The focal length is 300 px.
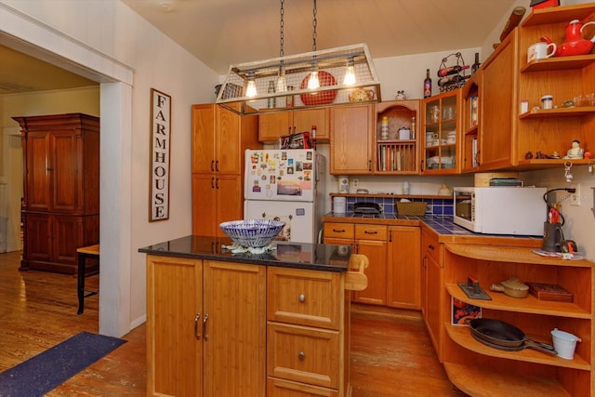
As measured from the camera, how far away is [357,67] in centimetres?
167

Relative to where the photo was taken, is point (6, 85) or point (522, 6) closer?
point (522, 6)

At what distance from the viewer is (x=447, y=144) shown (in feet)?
9.66

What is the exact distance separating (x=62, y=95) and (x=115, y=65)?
3.19m

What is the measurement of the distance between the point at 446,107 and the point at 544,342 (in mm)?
2085

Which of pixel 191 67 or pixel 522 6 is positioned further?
pixel 191 67

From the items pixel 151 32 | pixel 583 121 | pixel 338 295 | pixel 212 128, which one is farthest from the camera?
pixel 212 128

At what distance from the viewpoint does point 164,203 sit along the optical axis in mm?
3035

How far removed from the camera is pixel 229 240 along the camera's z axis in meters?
1.93

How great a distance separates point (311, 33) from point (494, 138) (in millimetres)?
1924

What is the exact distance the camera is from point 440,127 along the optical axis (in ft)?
9.81

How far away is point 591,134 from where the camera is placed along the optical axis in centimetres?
156

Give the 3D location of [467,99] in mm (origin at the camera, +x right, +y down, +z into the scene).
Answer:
(1503, -881, 2676)

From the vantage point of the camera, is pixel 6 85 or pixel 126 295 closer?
pixel 126 295

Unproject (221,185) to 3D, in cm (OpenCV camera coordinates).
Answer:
(-86, -15, 343)

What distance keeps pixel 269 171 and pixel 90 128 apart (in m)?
2.89

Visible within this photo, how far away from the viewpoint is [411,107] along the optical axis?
3195 mm

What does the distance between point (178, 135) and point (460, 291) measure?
117 inches

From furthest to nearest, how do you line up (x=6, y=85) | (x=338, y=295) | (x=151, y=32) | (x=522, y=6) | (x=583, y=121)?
(x=6, y=85), (x=151, y=32), (x=522, y=6), (x=583, y=121), (x=338, y=295)

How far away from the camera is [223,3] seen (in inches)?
95.9

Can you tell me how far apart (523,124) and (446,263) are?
38.1 inches

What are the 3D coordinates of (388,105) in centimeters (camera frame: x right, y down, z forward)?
(98, -100, 326)

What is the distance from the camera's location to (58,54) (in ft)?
6.64
